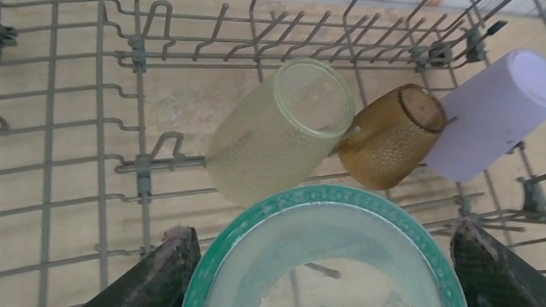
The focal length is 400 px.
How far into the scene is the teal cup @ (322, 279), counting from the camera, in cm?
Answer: 8.7cm
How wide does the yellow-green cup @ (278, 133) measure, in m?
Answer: 0.068m
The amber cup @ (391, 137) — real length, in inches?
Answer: 3.8in
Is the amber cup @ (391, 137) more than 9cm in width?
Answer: no
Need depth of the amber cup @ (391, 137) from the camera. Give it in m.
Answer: 0.320m
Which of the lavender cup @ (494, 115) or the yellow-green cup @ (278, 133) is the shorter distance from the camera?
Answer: the yellow-green cup
